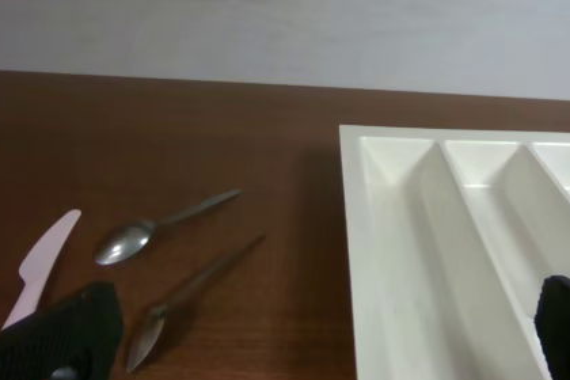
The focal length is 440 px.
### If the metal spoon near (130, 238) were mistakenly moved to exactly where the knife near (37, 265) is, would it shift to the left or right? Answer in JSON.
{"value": "left"}

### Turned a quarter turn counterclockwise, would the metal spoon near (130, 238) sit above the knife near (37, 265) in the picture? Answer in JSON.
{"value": "yes"}

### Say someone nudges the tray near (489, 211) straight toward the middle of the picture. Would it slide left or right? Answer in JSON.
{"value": "left"}

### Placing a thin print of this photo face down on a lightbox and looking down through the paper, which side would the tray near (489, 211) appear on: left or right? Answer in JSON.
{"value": "left"}

